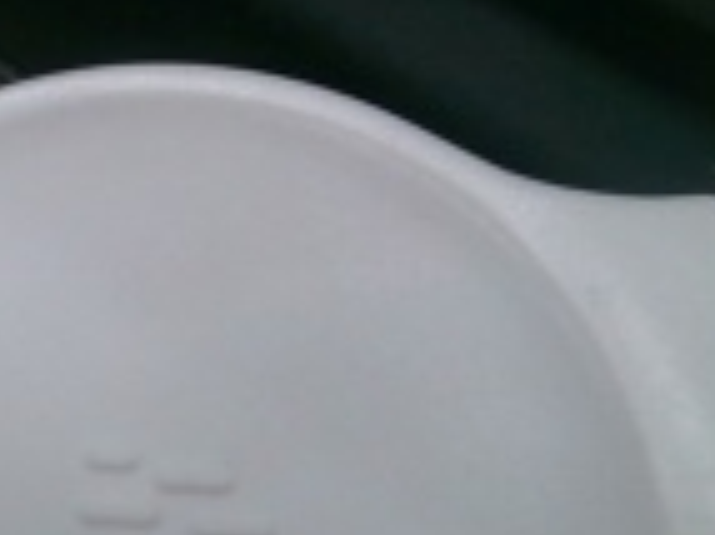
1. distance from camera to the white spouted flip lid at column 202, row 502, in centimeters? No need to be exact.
Around 7 cm
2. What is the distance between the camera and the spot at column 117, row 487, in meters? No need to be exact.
Around 0.07 m
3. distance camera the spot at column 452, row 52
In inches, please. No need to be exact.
Around 11 in
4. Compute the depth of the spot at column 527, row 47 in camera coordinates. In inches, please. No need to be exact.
Around 11 in
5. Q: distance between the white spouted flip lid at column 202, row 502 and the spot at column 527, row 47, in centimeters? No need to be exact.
Around 24 cm
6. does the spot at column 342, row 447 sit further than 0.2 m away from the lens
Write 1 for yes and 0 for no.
0
